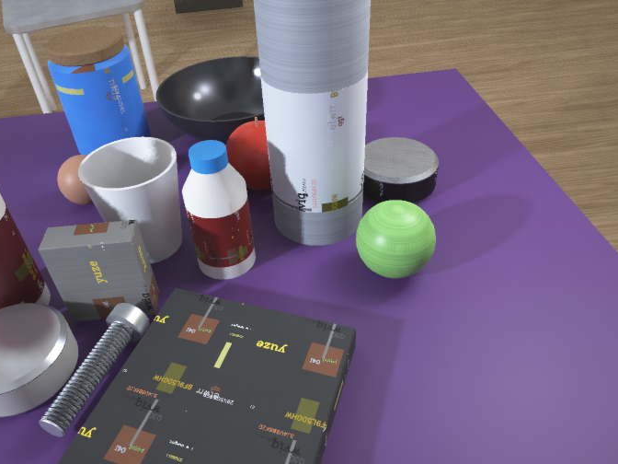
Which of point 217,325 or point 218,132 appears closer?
point 217,325

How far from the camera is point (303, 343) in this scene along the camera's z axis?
390 mm

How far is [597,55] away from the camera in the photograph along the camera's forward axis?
2.318 meters

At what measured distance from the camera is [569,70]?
7.290 feet

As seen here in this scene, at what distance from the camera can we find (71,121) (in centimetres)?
60.1

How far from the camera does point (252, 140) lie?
1.741 feet

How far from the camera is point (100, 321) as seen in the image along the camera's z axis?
44.0cm

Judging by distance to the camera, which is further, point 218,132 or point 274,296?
point 218,132

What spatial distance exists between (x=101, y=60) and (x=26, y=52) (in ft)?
4.388

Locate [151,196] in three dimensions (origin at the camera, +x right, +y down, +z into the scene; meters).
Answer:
(-0.132, -0.030, 0.439)

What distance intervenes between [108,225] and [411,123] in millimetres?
411

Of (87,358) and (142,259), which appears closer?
(87,358)

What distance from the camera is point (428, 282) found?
0.464m

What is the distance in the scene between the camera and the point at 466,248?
0.495 m

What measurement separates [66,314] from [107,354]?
0.085 m

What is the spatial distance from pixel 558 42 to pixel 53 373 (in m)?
2.620

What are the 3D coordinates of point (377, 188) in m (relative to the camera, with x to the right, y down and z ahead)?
(0.068, -0.044, 0.534)
